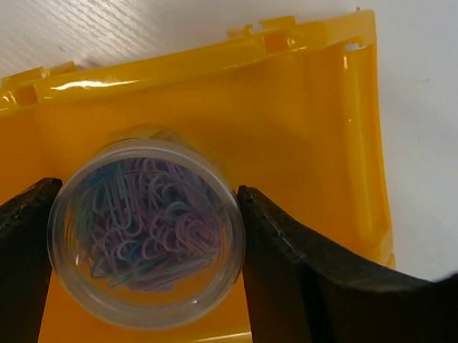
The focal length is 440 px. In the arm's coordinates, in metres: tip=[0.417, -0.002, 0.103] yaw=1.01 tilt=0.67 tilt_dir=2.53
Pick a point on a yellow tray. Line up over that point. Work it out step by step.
Yellow tray: pixel (275, 100)
Where the gripper would land: (148, 193)
Offset right in the image: about 0.066 m
Offset up in the image: about 0.023 m
Image right, in the arm's axes = (cos(yaw), sin(yaw)) = (cos(1.01), sin(1.01)) = (0.532, 0.847)
Image up, in the arm's axes = (-sin(yaw), cos(yaw)) = (-0.847, 0.532)
Move = offset right * image right + offset up * image up = 0.066 * (0.532, 0.847) + 0.023 * (-0.847, 0.532) = (0.016, 0.068) m
New position = tip + move = (0.417, -0.002) + (0.016, 0.068) = (0.433, 0.066) m
Distance to move = sqrt(0.016^2 + 0.068^2) = 0.070 m
Lined up before moving (within 0.02 m)? 0.070 >= 0.02, so no
